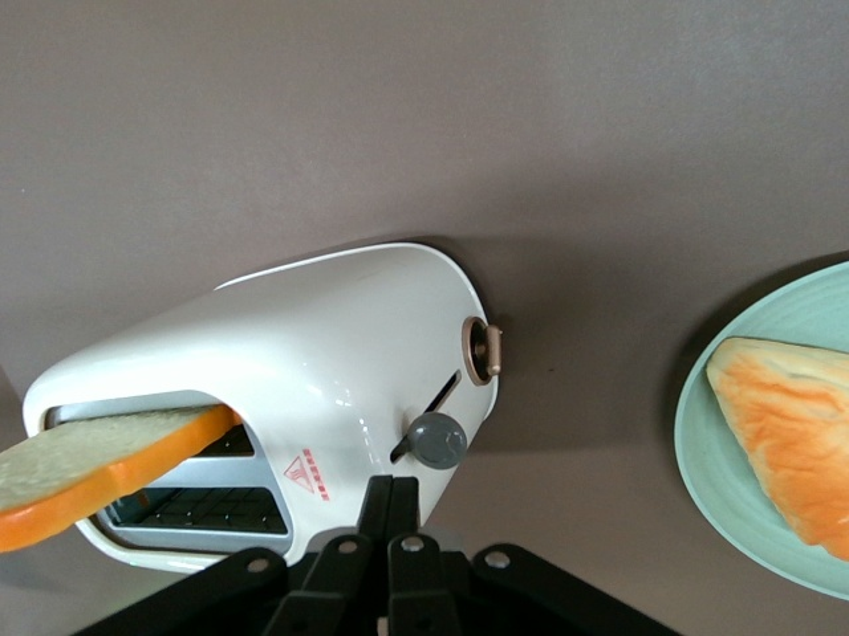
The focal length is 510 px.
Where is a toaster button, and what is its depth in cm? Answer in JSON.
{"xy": [437, 439], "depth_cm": 19.8}
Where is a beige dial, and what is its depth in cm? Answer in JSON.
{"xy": [484, 347], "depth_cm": 28.6}
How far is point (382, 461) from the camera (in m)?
0.197
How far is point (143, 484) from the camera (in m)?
0.198
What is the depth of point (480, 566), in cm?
10.4
